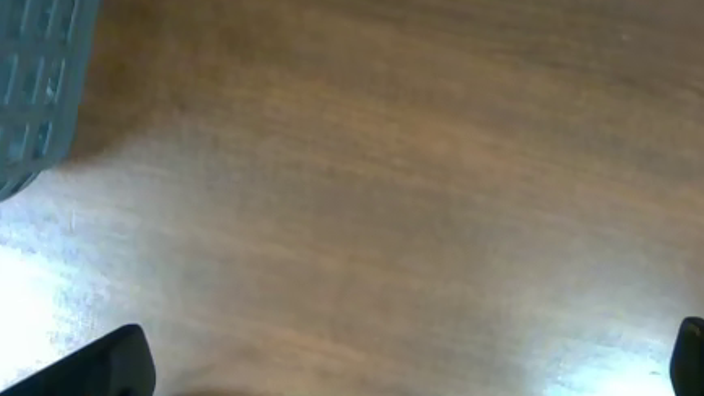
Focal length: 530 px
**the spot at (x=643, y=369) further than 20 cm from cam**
yes

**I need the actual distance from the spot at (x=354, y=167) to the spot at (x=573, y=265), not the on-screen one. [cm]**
It comes to 16.7 cm.

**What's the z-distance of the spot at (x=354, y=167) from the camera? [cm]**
Roughly 36.0 cm from the viewpoint.

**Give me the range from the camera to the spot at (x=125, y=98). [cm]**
Maybe 36.8 cm.

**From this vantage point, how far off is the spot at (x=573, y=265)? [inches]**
14.0 in from the camera.

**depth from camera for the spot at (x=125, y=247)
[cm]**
Roughly 38.6 cm from the viewpoint.

